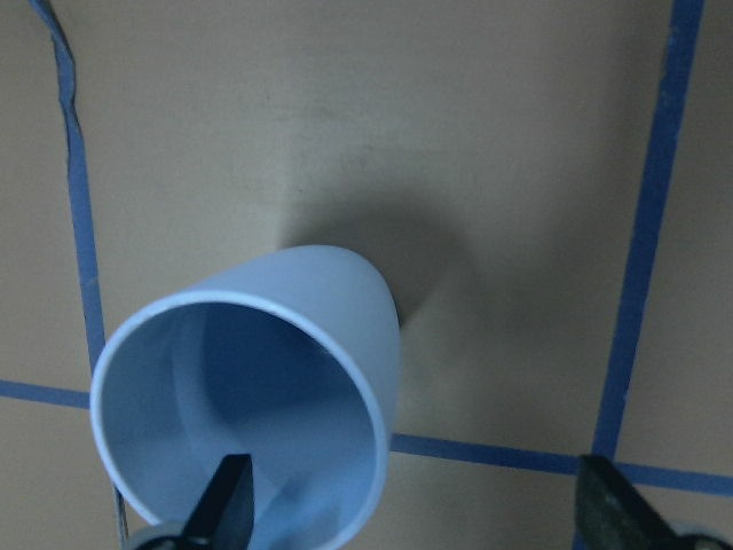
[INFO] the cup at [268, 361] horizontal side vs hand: left
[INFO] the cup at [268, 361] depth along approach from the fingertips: 5.7 centimeters
